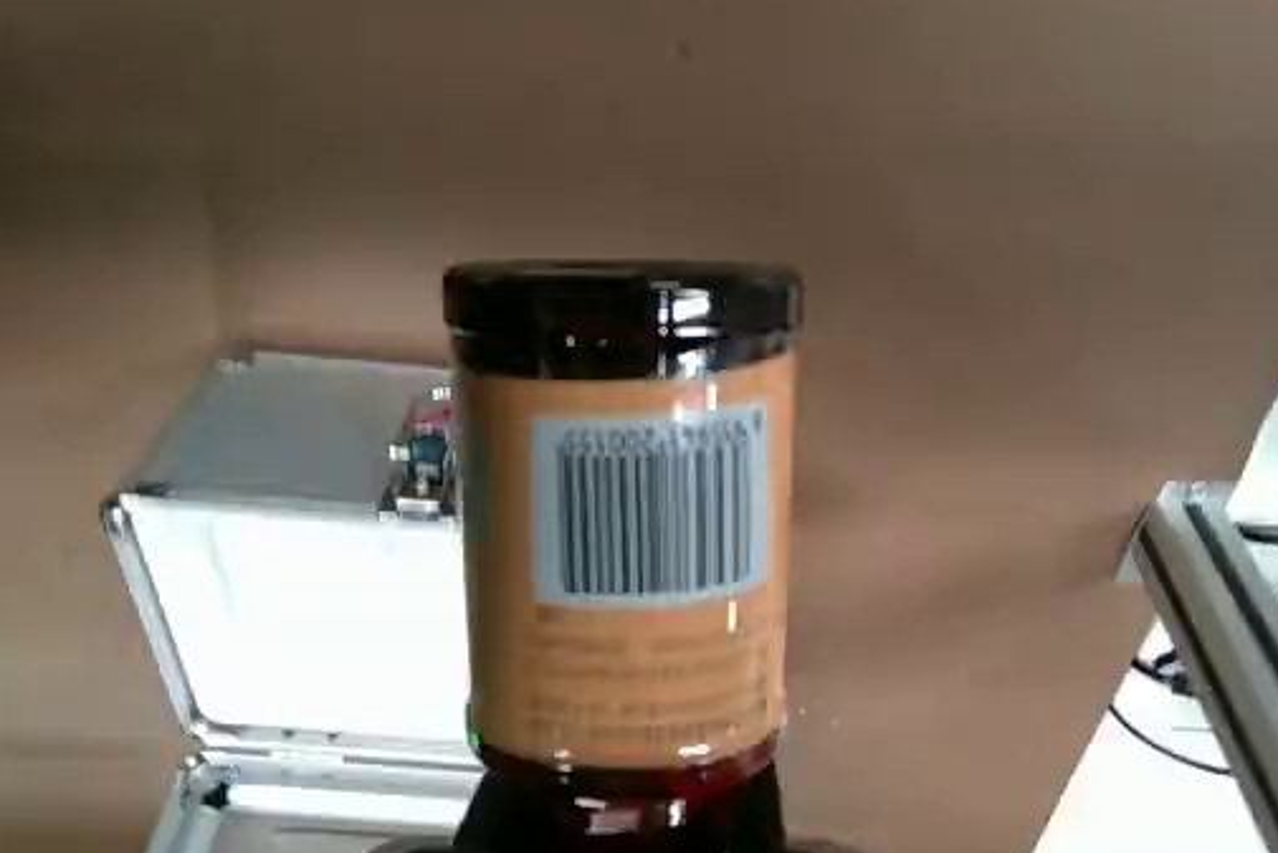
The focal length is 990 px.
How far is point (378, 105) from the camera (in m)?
0.397
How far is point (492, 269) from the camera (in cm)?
11.5
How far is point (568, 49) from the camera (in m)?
0.383
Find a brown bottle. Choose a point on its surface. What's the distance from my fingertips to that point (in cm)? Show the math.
Where the fingertips would meet: at (638, 793), depth ≈ 15.6 cm
Brown bottle: at (621, 391), depth ≈ 10.7 cm
Ahead = object depth − fingertip depth = 10.7 − 15.6 = -4.9 cm
Right of the fingertips ≈ 0.1 cm
Down from the fingertips ≈ -6.0 cm
Total distance = √(ahead² + right² + down²) = √((-4.9)² + 0.1² + (-6.0)²) = 7.7 cm
